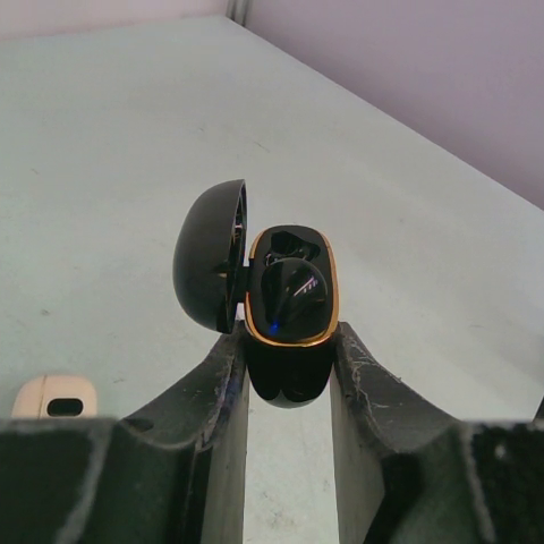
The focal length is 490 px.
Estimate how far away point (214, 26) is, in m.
0.775
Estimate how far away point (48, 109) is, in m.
0.508
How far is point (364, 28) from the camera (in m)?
0.730
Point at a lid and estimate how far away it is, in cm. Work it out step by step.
Location: (209, 252)
Edge pixels: (175, 250), (243, 257)
Apparent span = √((243 - 175)² + (257 - 250)²) = 68 px
True span ≈ 1.6 cm
Distance = focal length · true span / apparent span = 490 · 1.6 / 68 = 11.5 cm
